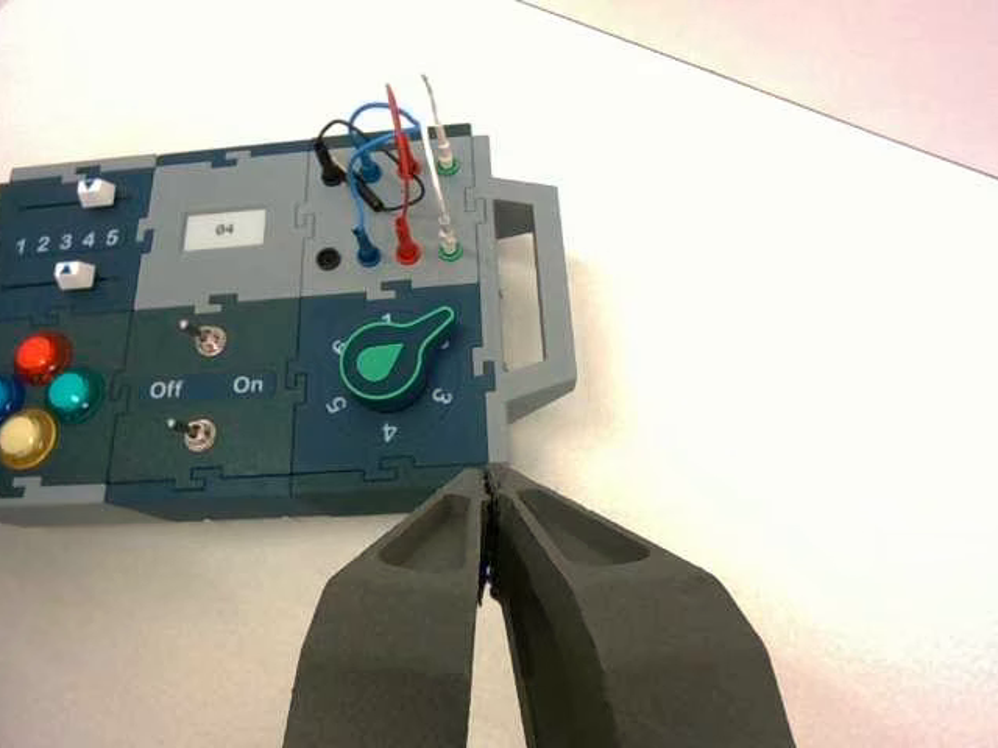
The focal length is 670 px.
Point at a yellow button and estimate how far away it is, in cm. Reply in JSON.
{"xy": [25, 435], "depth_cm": 34.6}
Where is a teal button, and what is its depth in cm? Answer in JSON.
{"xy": [77, 388], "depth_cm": 35.2}
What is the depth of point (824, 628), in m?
0.361
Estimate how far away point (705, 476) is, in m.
0.396
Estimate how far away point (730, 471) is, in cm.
39.6
